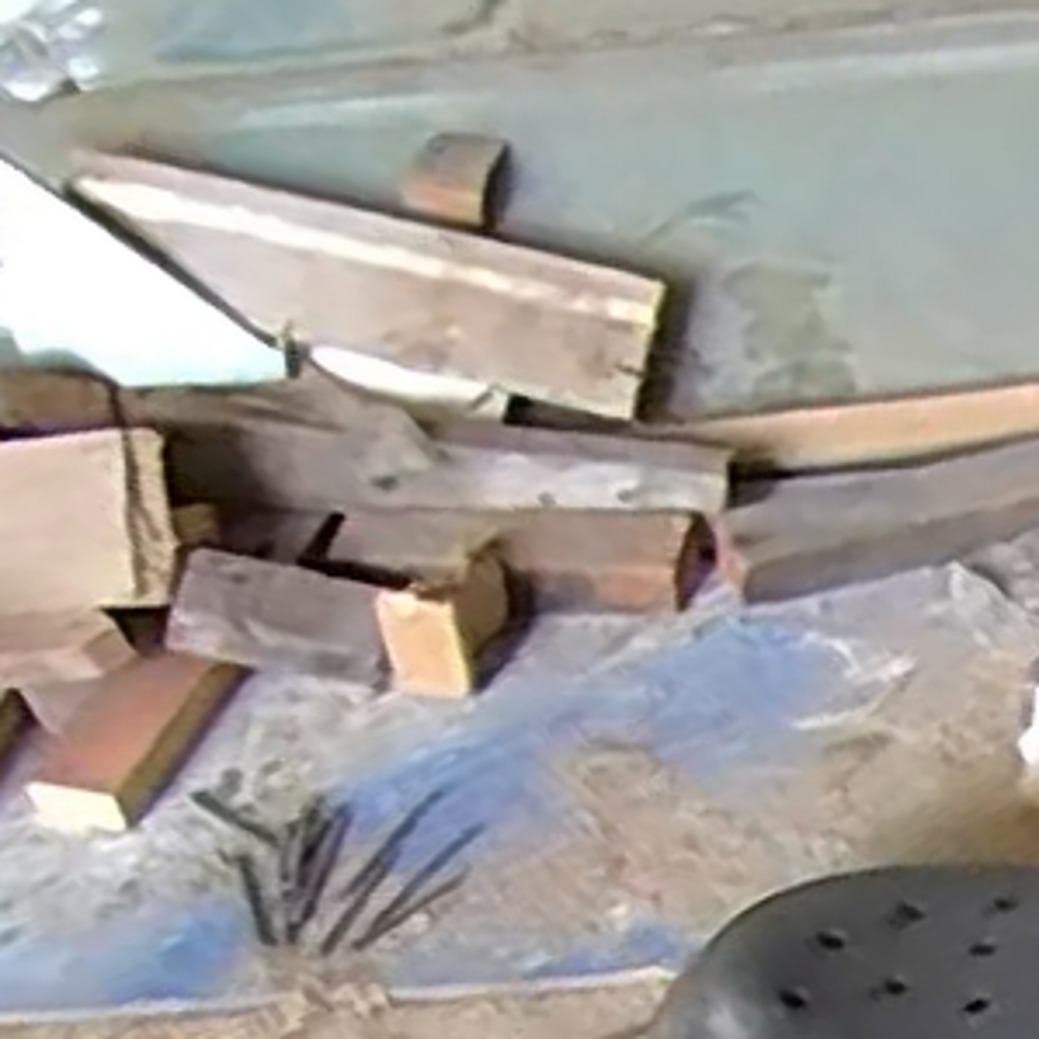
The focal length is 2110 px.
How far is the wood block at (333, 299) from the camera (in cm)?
75.7
